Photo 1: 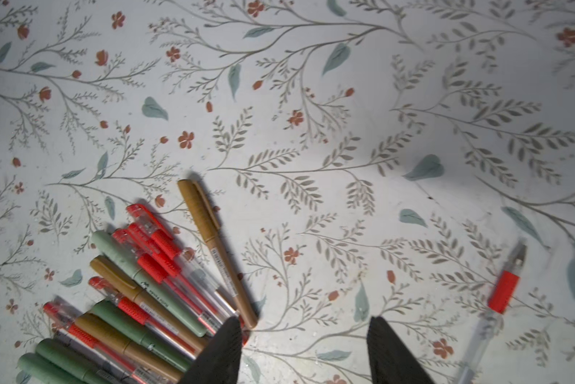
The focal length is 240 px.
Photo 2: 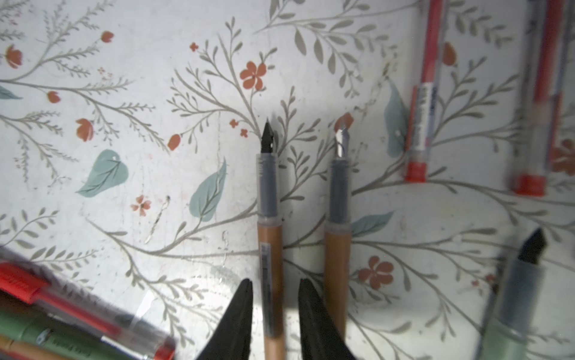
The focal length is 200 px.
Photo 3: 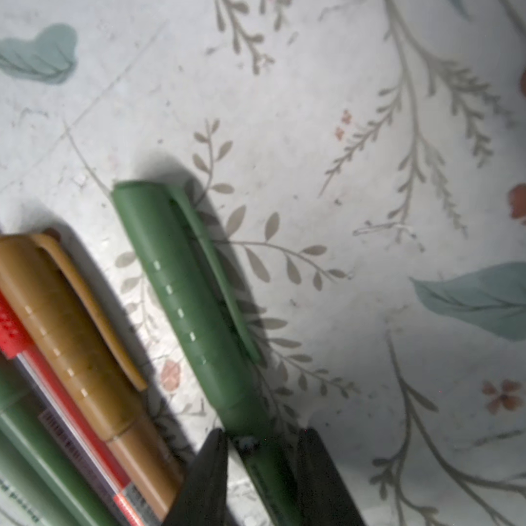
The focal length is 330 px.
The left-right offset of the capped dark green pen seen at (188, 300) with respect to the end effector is 2.0 centimeters to the left.
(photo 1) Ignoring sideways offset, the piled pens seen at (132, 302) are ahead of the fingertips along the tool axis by 9.4 centimeters.
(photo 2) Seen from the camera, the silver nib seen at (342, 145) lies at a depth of 9.4 centimeters.
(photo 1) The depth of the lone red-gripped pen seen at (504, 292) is 18.1 centimeters.
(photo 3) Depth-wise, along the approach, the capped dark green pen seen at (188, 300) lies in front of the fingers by 0.7 centimeters.
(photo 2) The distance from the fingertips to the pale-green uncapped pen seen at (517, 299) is 10.1 centimeters.
